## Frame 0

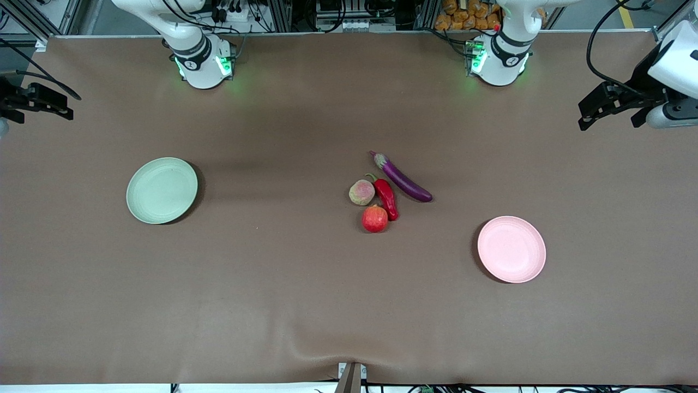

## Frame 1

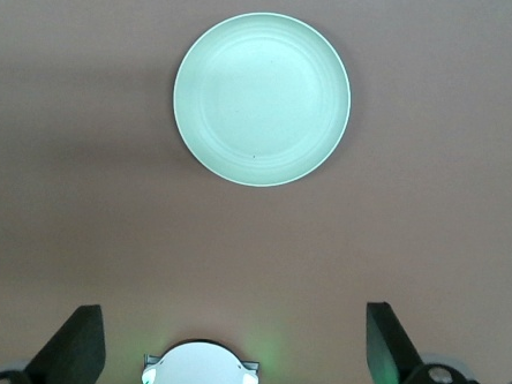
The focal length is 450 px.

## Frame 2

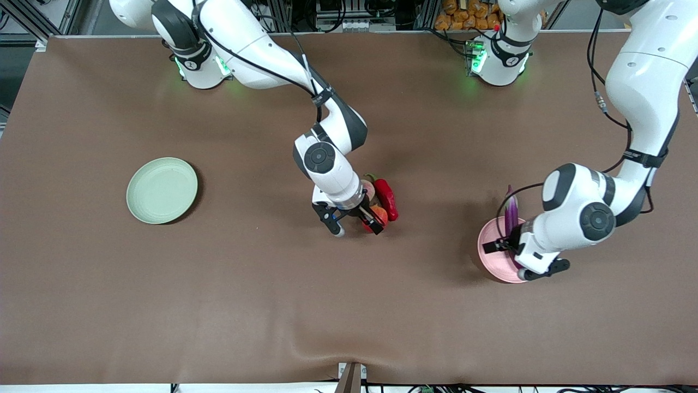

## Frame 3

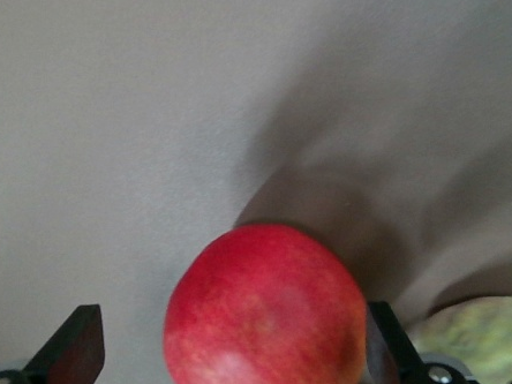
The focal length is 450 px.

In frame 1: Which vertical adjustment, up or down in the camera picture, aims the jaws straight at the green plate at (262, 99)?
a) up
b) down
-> a)
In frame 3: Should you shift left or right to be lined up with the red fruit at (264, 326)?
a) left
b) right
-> b)
